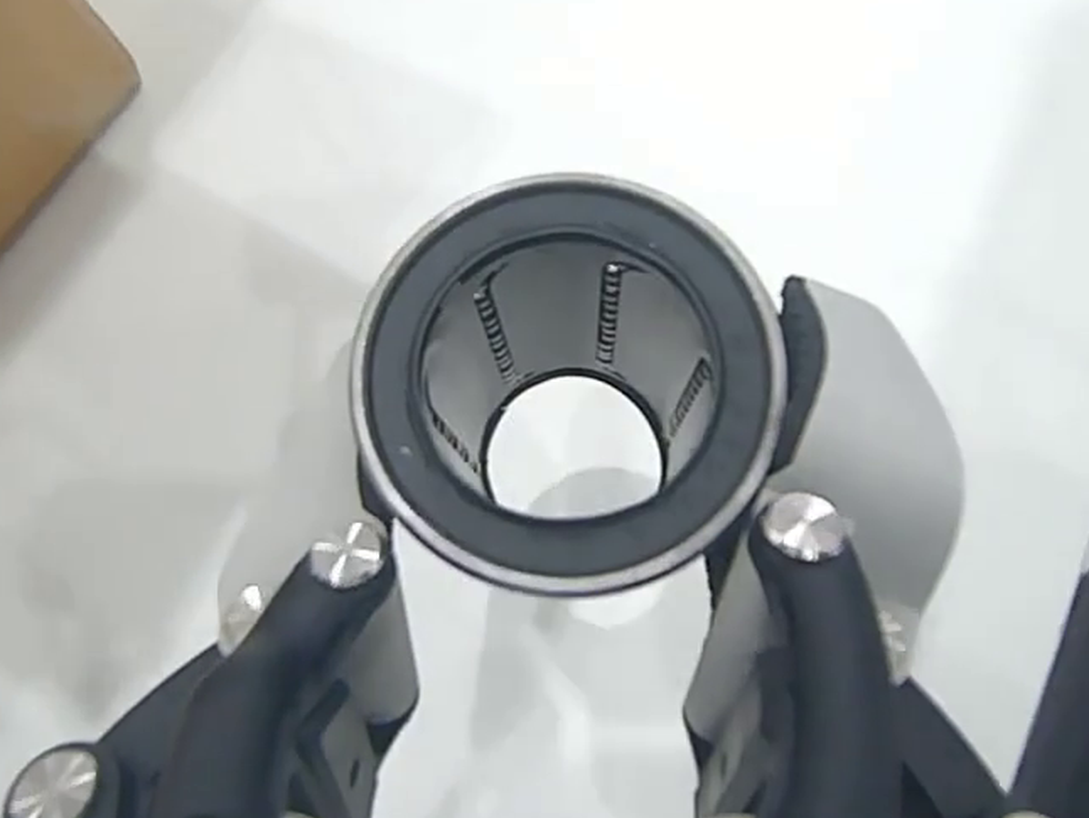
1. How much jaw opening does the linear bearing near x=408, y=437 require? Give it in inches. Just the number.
2.0
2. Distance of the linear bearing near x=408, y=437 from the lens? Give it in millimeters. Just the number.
95
